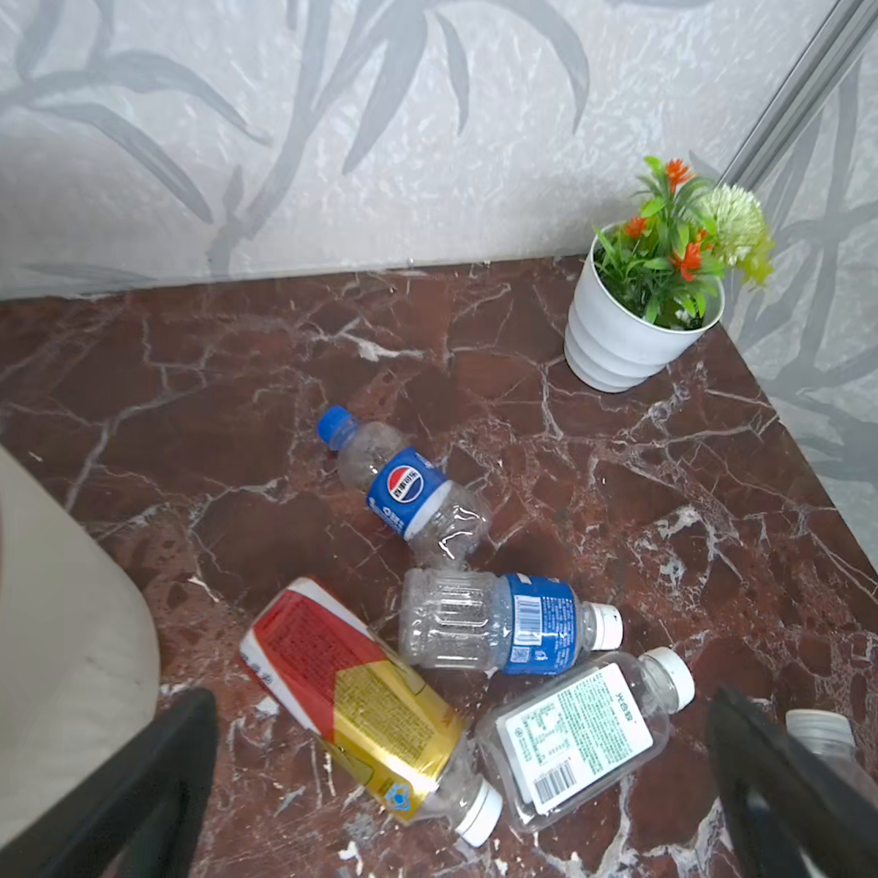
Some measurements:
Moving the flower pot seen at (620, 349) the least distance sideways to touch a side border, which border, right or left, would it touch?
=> Right
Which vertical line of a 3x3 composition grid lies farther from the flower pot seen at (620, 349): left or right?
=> Left
